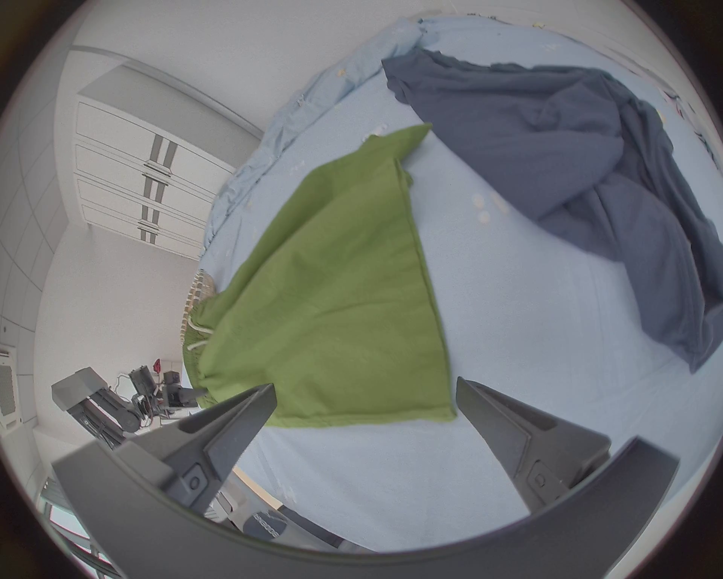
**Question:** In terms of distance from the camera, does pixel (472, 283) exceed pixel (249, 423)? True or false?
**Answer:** True

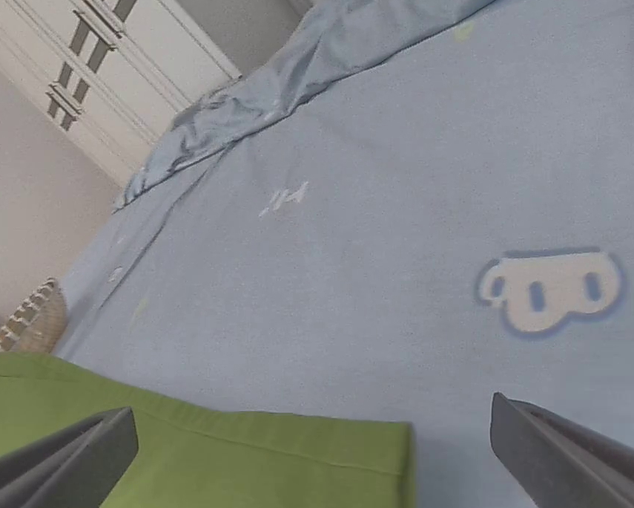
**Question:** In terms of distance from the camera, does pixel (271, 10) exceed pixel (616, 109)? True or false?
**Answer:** True

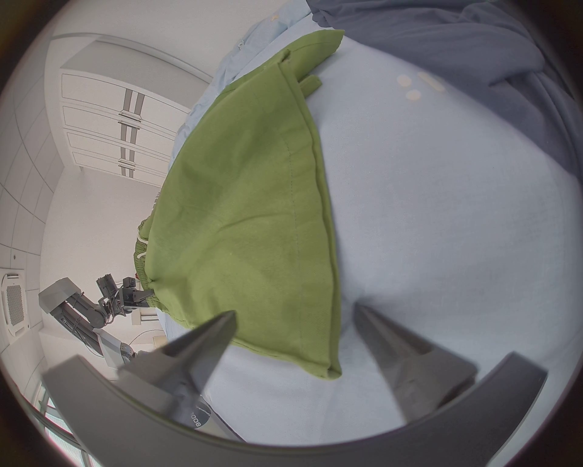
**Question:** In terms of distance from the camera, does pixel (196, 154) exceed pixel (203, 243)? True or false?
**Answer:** False

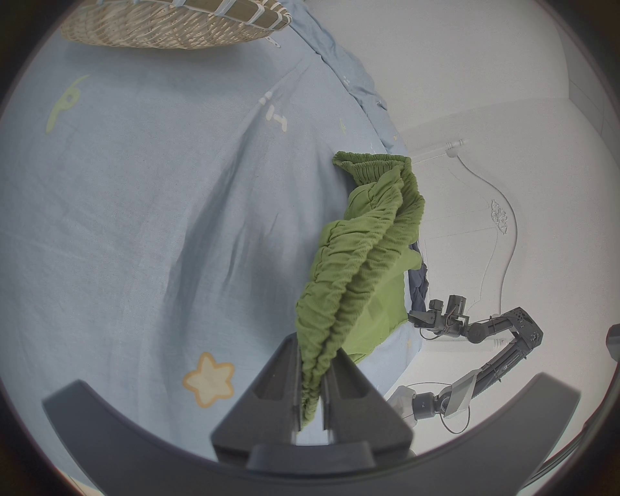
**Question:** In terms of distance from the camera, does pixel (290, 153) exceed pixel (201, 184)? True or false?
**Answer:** True

